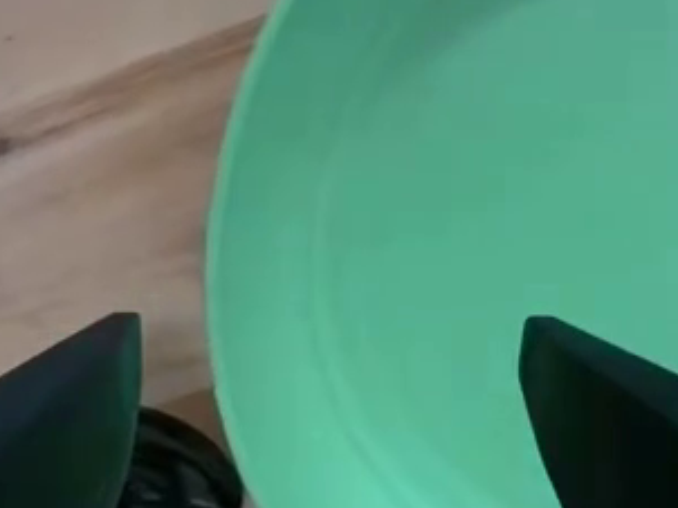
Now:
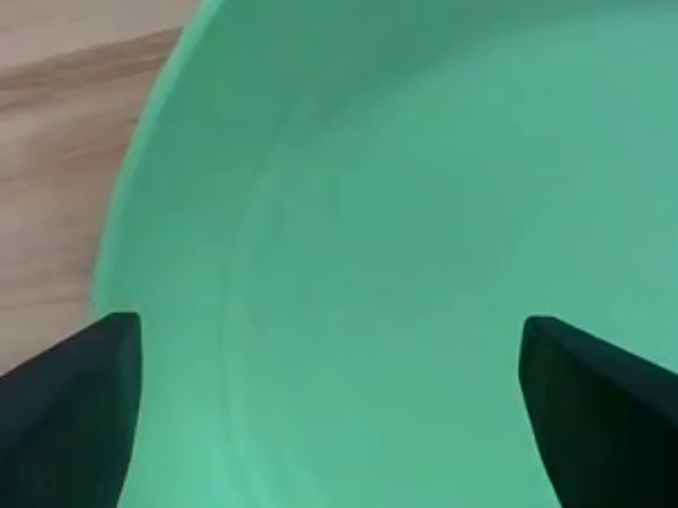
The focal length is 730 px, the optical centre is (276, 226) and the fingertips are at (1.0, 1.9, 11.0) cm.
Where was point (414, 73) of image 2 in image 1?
[458, 39]
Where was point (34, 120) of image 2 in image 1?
[122, 122]
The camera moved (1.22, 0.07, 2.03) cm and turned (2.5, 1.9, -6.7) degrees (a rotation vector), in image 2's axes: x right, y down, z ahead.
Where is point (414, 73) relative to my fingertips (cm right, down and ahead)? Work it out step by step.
In image 1: (458, 39)
Lens distortion: small
With the camera's turn undone = (458, 39) rotated by (-2.5, -1.9, 6.7) degrees = (449, 94)
Parallax in x = 449 - 414 = 35 px
Pixels from centre = 449 - 276 = 173 px
Depth = (focal length * move right - pixels from centre * move ahead) / parallax = (730 * 1.22 - 173 * 2.03) / 35 = (890.6 - 351.19) / 35 = 539.41 / 35 = 15.4 cm
Right of the camera = (x - centre x) * depth / focal length = (414 - 276) * 15.4 / 730 = 2.9 cm
Down from the camera = (y - centre y) * depth / focal length = (73 - 226) * 15.4 / 730 = -3.2 cm
Offset = (right, down, depth) - fingertips = (2.9, -3.2, 15.4) - (1.0, 1.9, 11.0) = (1.9, -5.1, 4.4) cm
Between the fingers? no
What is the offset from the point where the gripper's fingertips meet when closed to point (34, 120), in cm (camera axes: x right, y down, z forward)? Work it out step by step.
In image 1: (122, 122)
Lens distortion: small
With the camera's turn undone = (122, 122) rotated by (-2.5, -1.9, 6.7) degrees = (109, 135)
Parallax in x = 109 - 34 = 75 px
Pixels from centre = 109 - 276 = -167 px
Depth = (focal length * move right - pixels from centre * move ahead) / parallax = (730 * 1.22 - (-167) * 2.03) / 75 = (890.6 - (-339.01)) / 75 = 1229.61 / 75 = 16.4 cm
Right of the camera = (x - centre x) * depth / focal length = (34 - 276) * 16.4 / 730 = -5.4 cm
Down from the camera = (y - centre y) * depth / focal length = (120 - 226) * 16.4 / 730 = -2.4 cm
Offset = (right, down, depth) - fingertips = (-5.4, -2.4, 16.4) - (1.0, 1.9, 11.0) = (-6.4, -4.3, 5.4) cm
Between the fingers? no
